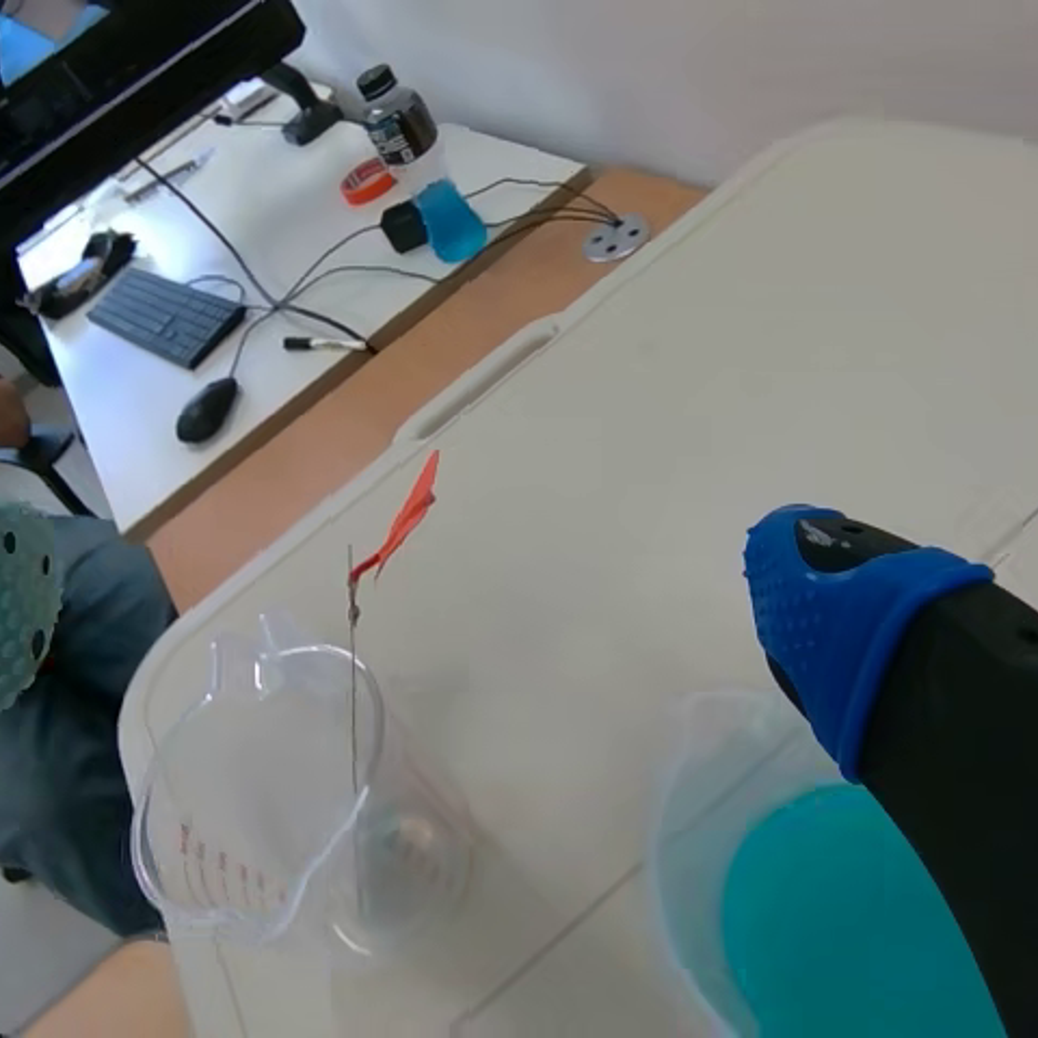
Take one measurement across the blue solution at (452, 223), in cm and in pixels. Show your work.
Real size ≈ 8.9 cm
Edges: (433, 185), (469, 256)
Size in the image = √((469 - 433)² + (256 - 185)²) = 80 px
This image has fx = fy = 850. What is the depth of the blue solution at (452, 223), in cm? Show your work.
Distance from the camera = focal length × real size / size in the image = 850 × 8.9 / 80 = 94.6 cm
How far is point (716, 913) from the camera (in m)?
0.276
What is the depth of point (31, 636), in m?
0.104
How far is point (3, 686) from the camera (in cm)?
10.0
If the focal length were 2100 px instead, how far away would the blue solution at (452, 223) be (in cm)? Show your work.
Distance from the camera = focal length × real size / size in the image = 2100 × 8.9 / 80 = 233.6 cm
